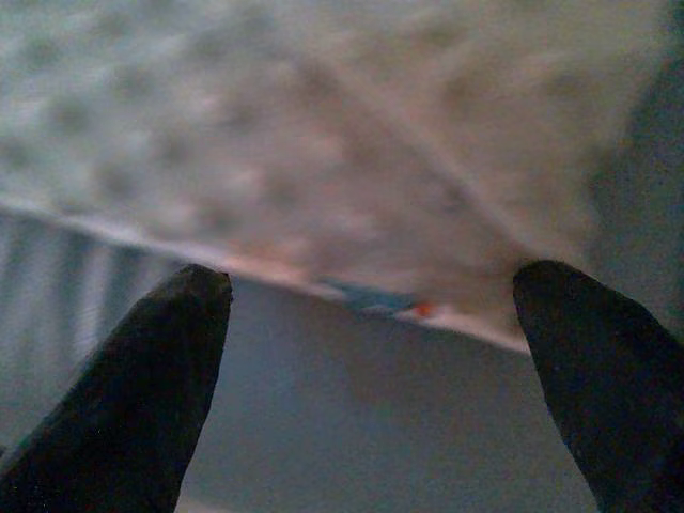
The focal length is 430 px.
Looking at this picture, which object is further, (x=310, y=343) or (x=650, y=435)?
(x=310, y=343)

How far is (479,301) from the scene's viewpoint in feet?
0.34

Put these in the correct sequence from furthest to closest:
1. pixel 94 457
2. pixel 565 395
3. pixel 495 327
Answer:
pixel 495 327, pixel 565 395, pixel 94 457

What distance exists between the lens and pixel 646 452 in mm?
60

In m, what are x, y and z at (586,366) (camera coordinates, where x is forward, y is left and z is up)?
(0.072, -0.041, -0.019)

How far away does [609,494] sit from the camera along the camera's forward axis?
67mm

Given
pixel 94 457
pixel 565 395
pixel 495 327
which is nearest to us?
pixel 94 457

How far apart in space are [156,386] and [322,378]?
0.205ft

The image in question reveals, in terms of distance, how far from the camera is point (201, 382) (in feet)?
0.27

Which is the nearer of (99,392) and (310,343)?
(99,392)

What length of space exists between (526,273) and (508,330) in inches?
0.63

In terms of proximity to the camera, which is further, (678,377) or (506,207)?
(506,207)

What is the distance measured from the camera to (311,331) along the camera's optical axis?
0.384 feet

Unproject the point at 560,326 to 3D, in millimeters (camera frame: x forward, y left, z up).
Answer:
(79, -41, -14)

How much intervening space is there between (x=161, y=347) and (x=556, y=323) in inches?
2.73

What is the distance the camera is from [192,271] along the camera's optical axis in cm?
9.1

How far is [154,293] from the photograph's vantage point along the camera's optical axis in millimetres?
82

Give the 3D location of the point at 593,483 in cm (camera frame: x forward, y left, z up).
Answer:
(7.1, -4.2, -3.9)

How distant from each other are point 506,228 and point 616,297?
0.083 feet

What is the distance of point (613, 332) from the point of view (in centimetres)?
6.6

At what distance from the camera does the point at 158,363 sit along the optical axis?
6.3cm

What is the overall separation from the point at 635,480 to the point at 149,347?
7.4 centimetres

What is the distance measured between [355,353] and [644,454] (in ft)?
0.23
